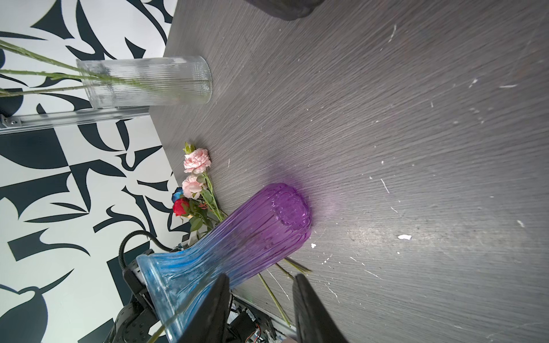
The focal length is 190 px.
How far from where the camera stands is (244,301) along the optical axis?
0.61 meters

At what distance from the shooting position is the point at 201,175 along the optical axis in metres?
0.50

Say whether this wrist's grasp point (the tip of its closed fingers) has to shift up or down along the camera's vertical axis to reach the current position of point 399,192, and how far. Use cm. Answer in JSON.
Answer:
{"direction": "up", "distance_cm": 3.2}

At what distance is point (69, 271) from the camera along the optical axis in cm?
59.6

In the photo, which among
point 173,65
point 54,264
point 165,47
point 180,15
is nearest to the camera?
point 173,65

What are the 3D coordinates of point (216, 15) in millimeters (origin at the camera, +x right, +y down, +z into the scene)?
(-78, -255, 329)

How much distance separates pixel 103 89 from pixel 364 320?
1.685ft

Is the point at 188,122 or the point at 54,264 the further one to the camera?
the point at 54,264

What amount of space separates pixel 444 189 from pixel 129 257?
0.87 m

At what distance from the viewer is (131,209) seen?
72.2 cm

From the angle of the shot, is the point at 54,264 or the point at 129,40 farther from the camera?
the point at 54,264

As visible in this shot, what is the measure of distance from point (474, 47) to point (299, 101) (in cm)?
15.9

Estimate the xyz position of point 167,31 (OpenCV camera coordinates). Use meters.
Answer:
(-0.249, -0.354, 0.509)

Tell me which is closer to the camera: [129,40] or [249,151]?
[249,151]

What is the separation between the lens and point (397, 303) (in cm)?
23.9

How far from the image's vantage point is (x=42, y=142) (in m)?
0.61

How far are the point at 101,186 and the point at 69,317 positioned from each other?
37.8cm

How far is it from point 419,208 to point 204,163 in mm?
421

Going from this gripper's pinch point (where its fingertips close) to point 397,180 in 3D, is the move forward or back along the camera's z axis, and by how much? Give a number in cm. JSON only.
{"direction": "forward", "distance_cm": 10.7}

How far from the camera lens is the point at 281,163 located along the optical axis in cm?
31.8

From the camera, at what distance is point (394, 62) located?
0.17 meters

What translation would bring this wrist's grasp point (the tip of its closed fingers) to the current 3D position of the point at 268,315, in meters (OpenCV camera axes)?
(0.019, 0.300, 0.414)

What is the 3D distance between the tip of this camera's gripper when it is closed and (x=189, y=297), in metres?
0.14

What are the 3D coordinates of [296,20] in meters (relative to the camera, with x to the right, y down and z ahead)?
(0.041, -0.173, 0.231)

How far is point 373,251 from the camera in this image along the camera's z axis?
24.2 cm

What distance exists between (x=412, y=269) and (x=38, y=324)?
913 millimetres

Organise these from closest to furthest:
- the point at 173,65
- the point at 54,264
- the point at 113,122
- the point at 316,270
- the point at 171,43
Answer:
the point at 316,270 → the point at 173,65 → the point at 171,43 → the point at 54,264 → the point at 113,122
